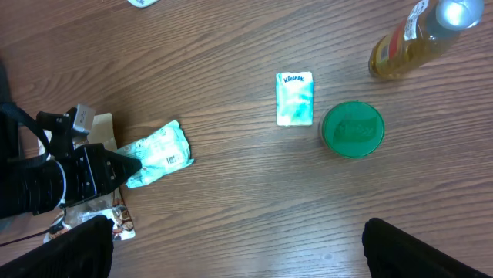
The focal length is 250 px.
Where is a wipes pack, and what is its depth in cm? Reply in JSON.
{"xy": [158, 154], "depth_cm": 40.6}
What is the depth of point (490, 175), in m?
0.327
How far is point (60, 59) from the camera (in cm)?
46.6
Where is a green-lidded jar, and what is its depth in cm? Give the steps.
Pixel: (352, 129)
Endpoints: (327, 112), (378, 146)
Span in the image = √((378 − 327)² + (146 − 112)²) = 61 px
Physical span ≈ 6.7 cm
Depth = focal length × physical span ÷ span in the image = 250 × 6.7 ÷ 61 = 27.5 cm
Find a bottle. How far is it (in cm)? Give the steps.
Pixel: (407, 42)
Endpoints: (408, 15), (441, 54)
Span in the image = √((441 − 408)² + (54 − 15)²) = 51 px
Physical span ≈ 4.8 cm
Depth = focal length × physical span ÷ span in the image = 250 × 4.8 ÷ 51 = 23.5 cm
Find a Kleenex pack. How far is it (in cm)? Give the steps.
Pixel: (293, 98)
Endpoints: (294, 72), (294, 126)
Span in the image = 126 − 72 = 54 px
Physical span ≈ 7.4 cm
Depth = focal length × physical span ÷ span in the image = 250 × 7.4 ÷ 54 = 34.3 cm
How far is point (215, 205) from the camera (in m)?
0.416
